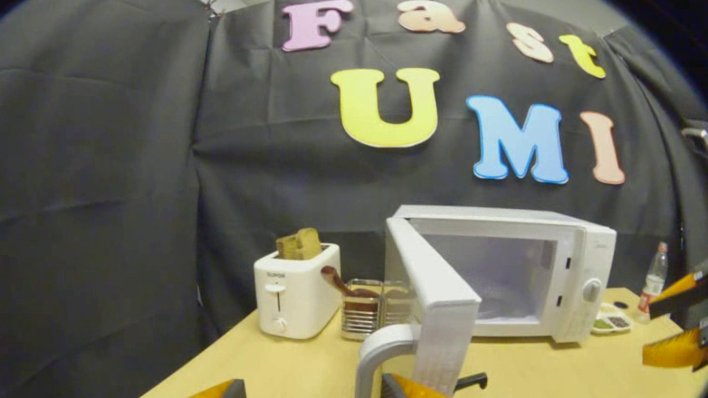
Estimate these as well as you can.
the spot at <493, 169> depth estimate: 91.4 centimeters.
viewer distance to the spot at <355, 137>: 92.0 centimeters.
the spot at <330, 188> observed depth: 92.0 centimeters.
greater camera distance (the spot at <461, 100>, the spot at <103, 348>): The spot at <461, 100>.
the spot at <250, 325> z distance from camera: 55.8 centimeters.
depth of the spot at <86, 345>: 37.8 centimeters.
